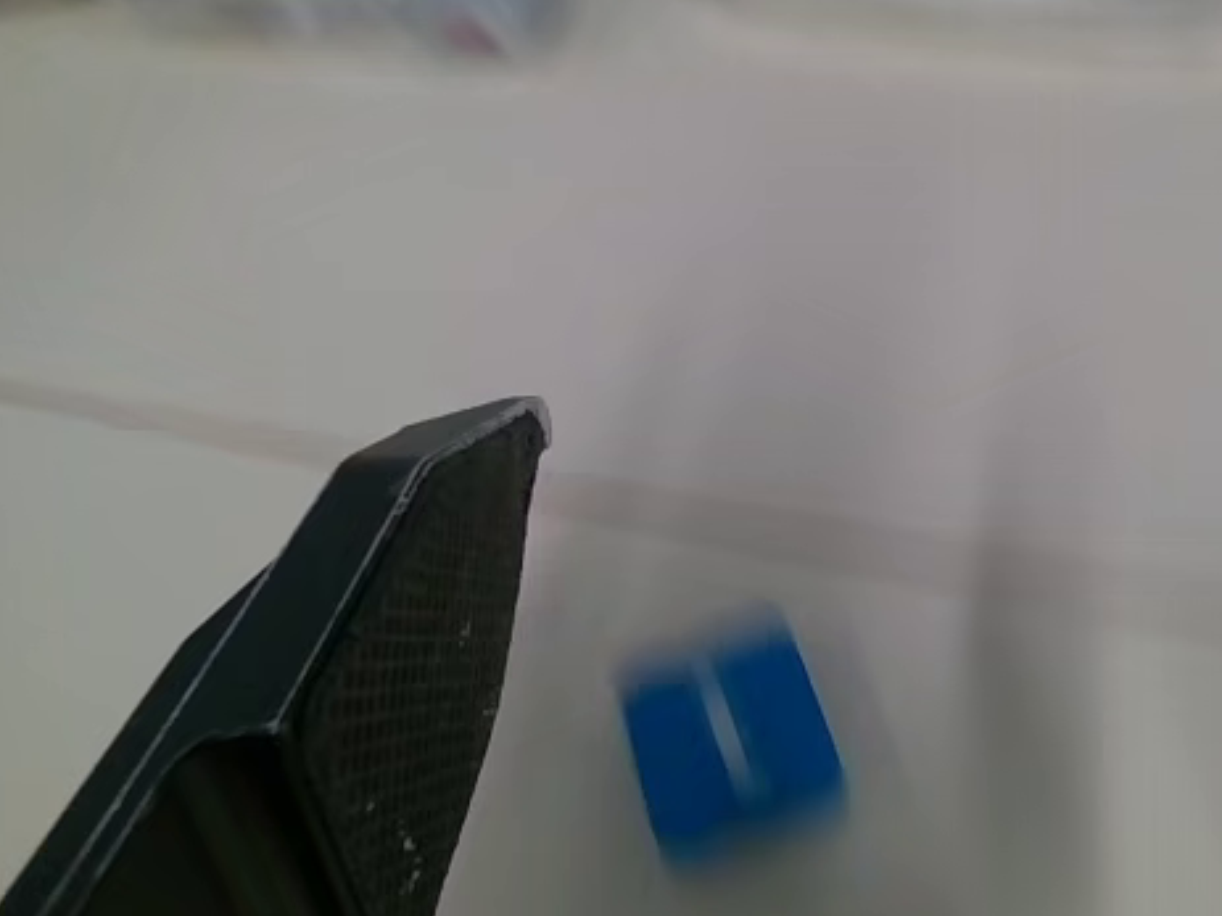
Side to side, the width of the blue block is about 2.7 centimeters.
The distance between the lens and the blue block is 14.2 centimeters.
